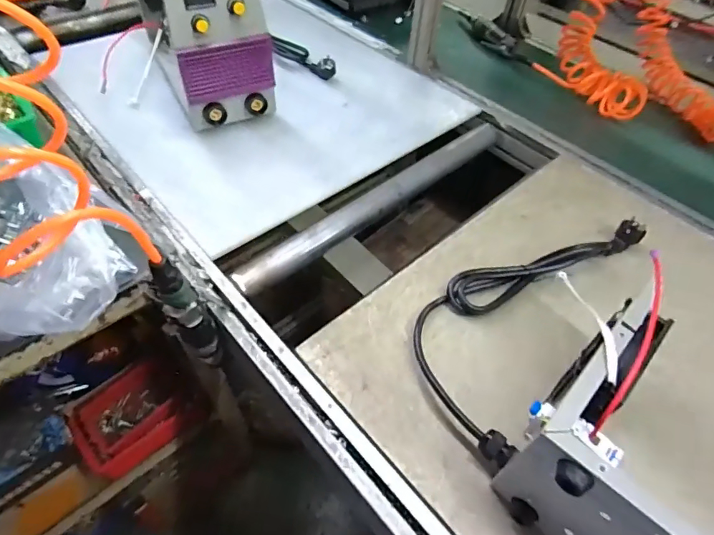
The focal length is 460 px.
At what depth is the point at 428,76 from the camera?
96.0 cm

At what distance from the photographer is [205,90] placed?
0.746m

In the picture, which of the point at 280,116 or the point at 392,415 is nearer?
the point at 392,415

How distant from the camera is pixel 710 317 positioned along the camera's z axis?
650 mm

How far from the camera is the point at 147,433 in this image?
32.08 inches

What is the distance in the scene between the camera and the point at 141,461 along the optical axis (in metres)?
0.839

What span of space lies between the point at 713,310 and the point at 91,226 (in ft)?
2.830

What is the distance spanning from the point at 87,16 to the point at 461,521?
4.355 feet

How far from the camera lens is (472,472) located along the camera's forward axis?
46.6cm

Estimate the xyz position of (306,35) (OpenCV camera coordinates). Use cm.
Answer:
(-11.4, -52.9, 101.2)

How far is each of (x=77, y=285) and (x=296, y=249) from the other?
27.6 cm

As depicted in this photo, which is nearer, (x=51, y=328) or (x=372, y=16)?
(x=51, y=328)

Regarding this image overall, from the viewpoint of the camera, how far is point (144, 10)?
930mm

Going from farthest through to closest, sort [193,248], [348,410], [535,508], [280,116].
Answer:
[280,116], [193,248], [348,410], [535,508]

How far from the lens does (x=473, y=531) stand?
0.438m

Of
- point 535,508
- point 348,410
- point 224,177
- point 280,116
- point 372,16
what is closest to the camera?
point 535,508

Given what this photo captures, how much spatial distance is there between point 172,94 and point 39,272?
46.2cm

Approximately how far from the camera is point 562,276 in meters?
0.536

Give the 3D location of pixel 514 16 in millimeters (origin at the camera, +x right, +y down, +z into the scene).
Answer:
(393, -627, 1099)

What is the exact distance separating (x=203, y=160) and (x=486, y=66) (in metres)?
0.747

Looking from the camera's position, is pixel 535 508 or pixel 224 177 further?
pixel 224 177

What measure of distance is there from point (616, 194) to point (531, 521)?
0.555 metres

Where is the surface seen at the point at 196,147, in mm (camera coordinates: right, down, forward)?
(-272, -205, 771)
